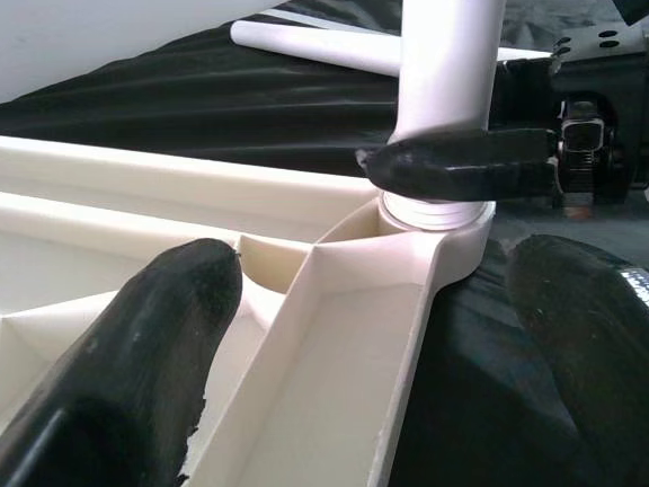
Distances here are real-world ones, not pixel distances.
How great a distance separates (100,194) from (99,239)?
53 mm

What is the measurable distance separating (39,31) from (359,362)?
508 mm

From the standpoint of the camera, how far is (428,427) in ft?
0.59

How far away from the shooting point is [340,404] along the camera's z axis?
172 millimetres

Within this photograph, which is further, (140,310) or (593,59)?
(593,59)

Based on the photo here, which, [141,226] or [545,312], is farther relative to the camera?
[141,226]

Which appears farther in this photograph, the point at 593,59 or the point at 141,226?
the point at 141,226

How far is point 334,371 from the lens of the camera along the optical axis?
0.18 metres

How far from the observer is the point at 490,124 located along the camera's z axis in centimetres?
19.2

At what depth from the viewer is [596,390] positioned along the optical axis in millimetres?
71

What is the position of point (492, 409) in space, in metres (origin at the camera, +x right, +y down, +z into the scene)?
(0.068, 0.067, 0.183)

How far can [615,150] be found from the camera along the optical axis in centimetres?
14.6

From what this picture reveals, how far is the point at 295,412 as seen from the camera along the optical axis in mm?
173

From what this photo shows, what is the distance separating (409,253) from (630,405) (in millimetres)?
141

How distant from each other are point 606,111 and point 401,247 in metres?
0.09

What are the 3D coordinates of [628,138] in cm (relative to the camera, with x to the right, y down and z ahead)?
(9.8, -3.4, 14.3)

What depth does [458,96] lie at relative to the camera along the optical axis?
16.3 cm

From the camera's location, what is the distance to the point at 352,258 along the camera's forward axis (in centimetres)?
20.6

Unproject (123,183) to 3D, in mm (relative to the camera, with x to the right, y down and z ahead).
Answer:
(-124, -37, 284)

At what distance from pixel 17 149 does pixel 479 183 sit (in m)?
0.31

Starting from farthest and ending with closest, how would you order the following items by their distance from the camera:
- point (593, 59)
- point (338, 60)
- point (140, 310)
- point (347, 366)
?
point (338, 60), point (347, 366), point (593, 59), point (140, 310)

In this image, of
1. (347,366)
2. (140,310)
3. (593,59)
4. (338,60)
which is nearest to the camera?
(140,310)

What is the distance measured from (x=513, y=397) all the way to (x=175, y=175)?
210mm
